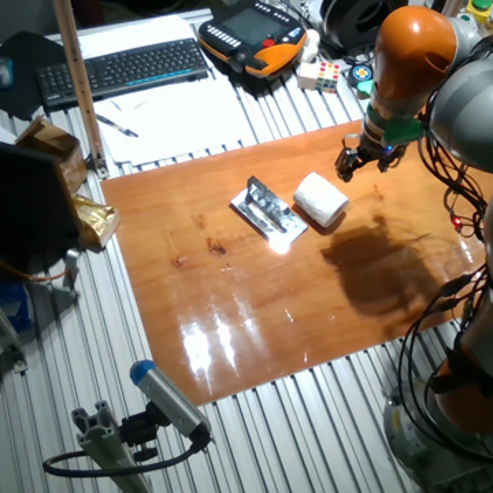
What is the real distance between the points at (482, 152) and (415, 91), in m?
0.224
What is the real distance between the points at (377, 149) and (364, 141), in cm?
3.0
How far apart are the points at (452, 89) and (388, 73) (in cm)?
16.6
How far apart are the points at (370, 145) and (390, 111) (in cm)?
12.6
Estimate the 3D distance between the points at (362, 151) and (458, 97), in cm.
38.8
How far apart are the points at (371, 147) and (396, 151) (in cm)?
12.4
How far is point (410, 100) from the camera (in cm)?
105.0
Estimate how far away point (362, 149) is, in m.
1.238
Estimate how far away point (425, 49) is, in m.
0.952
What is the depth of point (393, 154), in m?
1.312
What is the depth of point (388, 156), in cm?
128.1
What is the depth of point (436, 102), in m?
0.895
